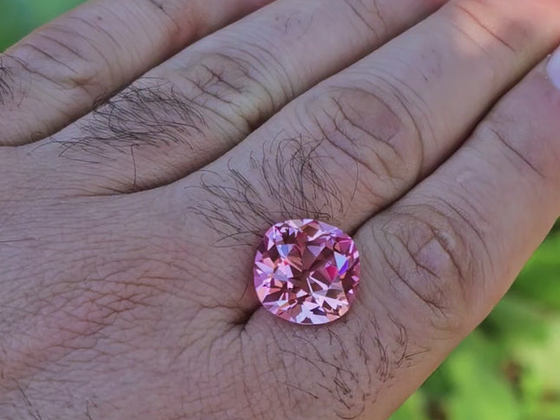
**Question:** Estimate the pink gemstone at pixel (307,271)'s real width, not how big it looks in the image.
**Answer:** 1.6 centimeters

